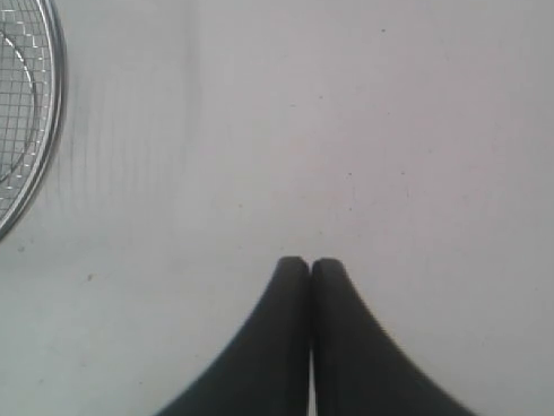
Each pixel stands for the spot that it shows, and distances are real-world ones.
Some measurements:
From the spot at (145, 94) to the spot at (210, 110) it is 3.8 cm.
The spot at (414, 59) is at a depth of 28.5 cm.
The spot at (145, 94) appears at a camera distance of 30.7 cm.
The distance separating the spot at (548, 27) and the spot at (459, 162) is roughly 8.3 cm.
The distance of the spot at (414, 59) from the spot at (381, 211) is about 8.2 cm.
From the viewpoint of this photo, the spot at (548, 27) is 27.5 cm away.
